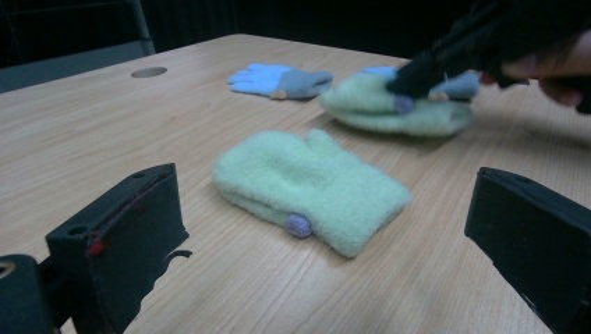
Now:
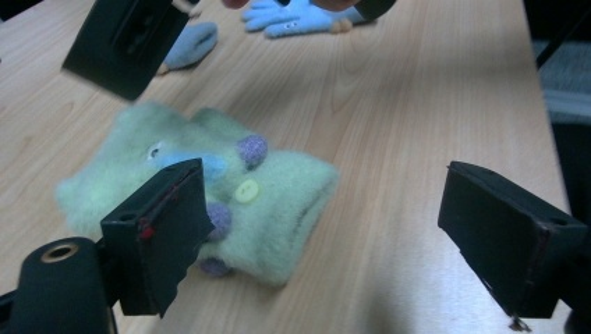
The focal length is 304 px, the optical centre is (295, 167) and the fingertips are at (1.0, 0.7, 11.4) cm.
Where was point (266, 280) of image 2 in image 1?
[339, 250]
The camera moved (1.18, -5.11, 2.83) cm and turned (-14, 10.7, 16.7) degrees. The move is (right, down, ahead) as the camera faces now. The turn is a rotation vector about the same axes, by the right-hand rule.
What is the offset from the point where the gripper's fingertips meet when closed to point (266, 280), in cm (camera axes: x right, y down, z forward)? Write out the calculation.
In image 1: (339, 250)
Lens distortion: small
Without the rotation = (339, 250) rotated by (14, -10.7, -16.7) degrees = (292, 167)
Shift in y = 167 - 280 = -113 px
Pixels from centre = 167 - 167 = 0 px
Depth = (focal length × move down - pixels from centre × move ahead) / shift = (304 × (-5.11) - 0 × 2.83) / (-113) = (-1553.44 - 0) / (-113) = -1553.44 / (-113) = 13.7 cm
Right of the camera = (x - centre x) × depth / focal length = (266 - 295) × 13.7 / 304 = -1.3 cm
Down from the camera = (y - centre y) × depth / focal length = (280 - 167) × 13.7 / 304 = 5.1 cm
Offset = (right, down, depth) - fingertips = (-1.3, 5.1, 13.7) - (1.0, 0.7, 11.4) = (-2.3, 4.4, 2.3) cm
Between the fingers? no
